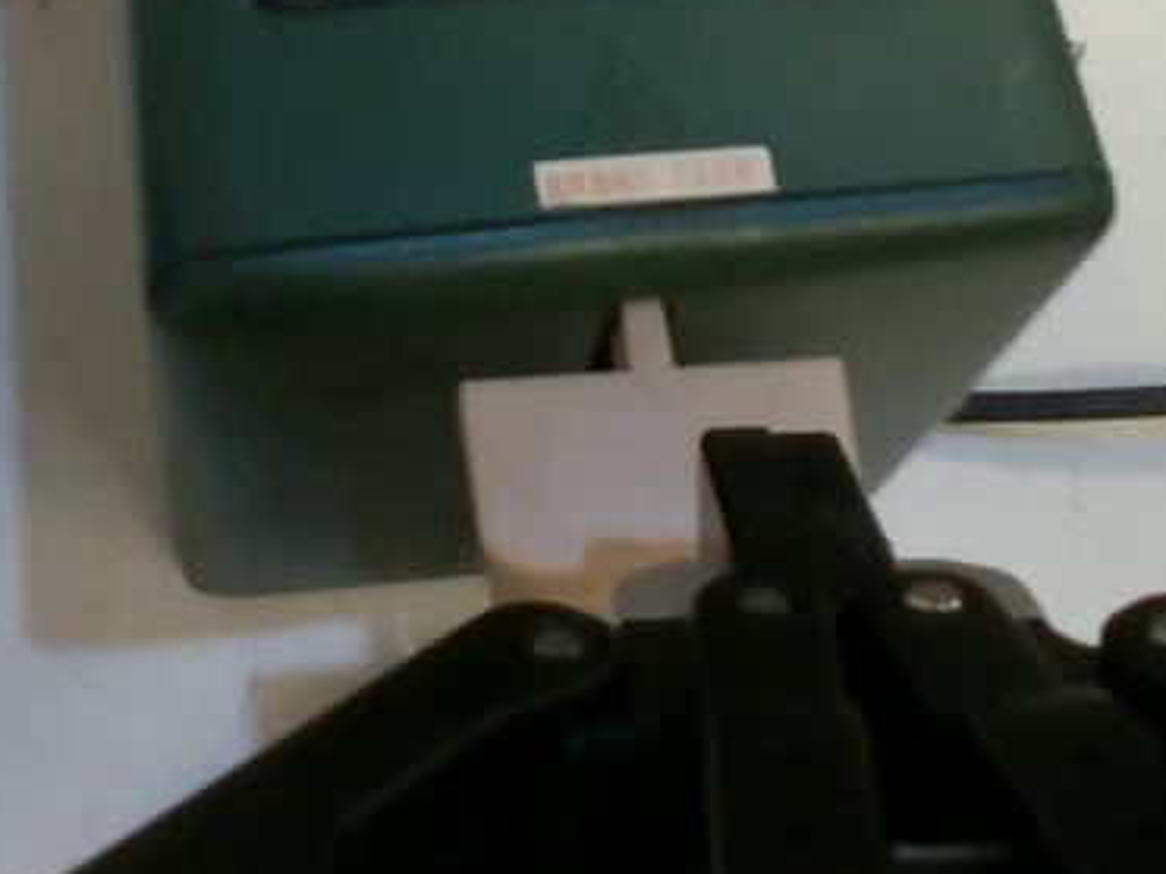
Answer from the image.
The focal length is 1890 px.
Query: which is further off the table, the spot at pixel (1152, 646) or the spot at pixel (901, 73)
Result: The spot at pixel (1152, 646)
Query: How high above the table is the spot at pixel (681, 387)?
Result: 15 cm
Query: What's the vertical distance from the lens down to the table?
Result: 38 cm
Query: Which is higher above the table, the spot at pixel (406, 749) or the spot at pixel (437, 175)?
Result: The spot at pixel (406, 749)
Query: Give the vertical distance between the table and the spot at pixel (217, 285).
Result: 16 cm
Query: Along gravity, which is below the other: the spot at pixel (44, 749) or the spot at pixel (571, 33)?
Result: The spot at pixel (44, 749)
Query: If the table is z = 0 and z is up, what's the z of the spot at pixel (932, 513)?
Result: 0 cm
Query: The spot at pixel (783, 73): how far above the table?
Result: 16 cm
